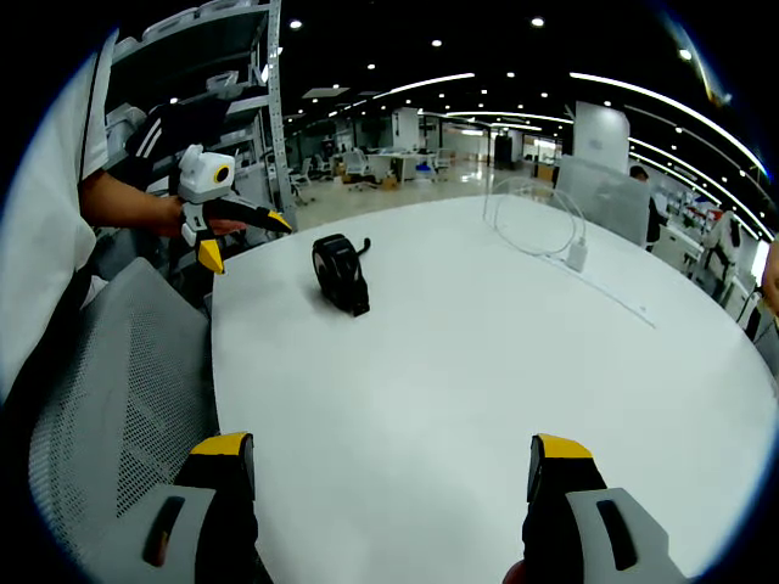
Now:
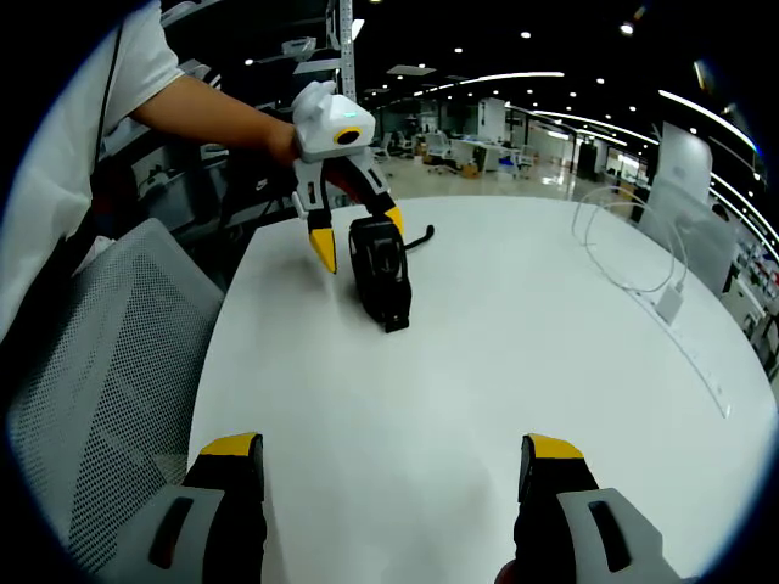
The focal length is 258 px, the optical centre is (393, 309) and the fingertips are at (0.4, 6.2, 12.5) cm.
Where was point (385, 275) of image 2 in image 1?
[347, 275]
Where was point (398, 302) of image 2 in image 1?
[359, 294]
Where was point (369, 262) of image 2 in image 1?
[334, 267]
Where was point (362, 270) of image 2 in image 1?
[328, 275]
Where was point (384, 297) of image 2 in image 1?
[348, 292]
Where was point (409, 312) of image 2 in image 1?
[368, 300]
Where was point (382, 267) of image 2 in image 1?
[345, 268]
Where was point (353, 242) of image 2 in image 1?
[319, 256]
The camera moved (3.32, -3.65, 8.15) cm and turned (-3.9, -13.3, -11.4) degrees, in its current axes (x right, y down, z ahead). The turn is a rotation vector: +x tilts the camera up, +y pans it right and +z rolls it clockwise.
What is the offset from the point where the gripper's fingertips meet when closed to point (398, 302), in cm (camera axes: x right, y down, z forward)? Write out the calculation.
Same point in image 1: (359, 294)
Lens distortion: small
Corrected for the turn = (359, 294) rotated by (3.9, 13.3, 11.4) degrees = (424, 276)
Disparity in x = 424 - 398 = 26 px
Pixels from centre = 424 - 393 = 31 px
Depth = (focal length * move right - pixels from centre * move ahead) / disparity = (258 * 3.32 - 31 * 8.15) / 26 = (856.56 - 252.65) / 26 = 603.91 / 26 = 23.2 cm
Right of the camera = (x - centre x) * depth / focal length = (398 - 393) * 23.2 / 258 = 0.4 cm
Down from the camera = (y - centre y) * depth / focal length = (302 - 309) * 23.2 / 258 = -0.6 cm
Offset = (right, down, depth) - fingertips = (0.4, -0.6, 23.2) - (0.4, 6.2, 12.5) = (0.0, -6.8, 10.7) cm
Between the fingers? no
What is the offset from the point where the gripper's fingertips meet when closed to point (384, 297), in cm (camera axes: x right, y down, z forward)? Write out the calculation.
Same point in image 1: (348, 292)
Lens distortion: small
Corrected for the turn = (348, 292) rotated by (3.9, 13.3, 11.4) degrees = (414, 272)
Disparity in x = 414 - 384 = 30 px
Pixels from centre = 414 - 393 = 21 px
Depth = (focal length * move right - pixels from centre * move ahead) / disparity = (258 * 3.32 - 21 * 8.15) / 30 = (856.56 - 171.15) / 30 = 685.41 / 30 = 22.8 cm
Right of the camera = (x - centre x) * depth / focal length = (384 - 393) * 22.8 / 258 = -0.8 cm
Down from the camera = (y - centre y) * depth / focal length = (297 - 309) * 22.8 / 258 = -1.1 cm
Offset = (right, down, depth) - fingertips = (-0.8, -1.1, 22.8) - (0.4, 6.2, 12.5) = (-1.2, -7.3, 10.3) cm
Between the fingers? no
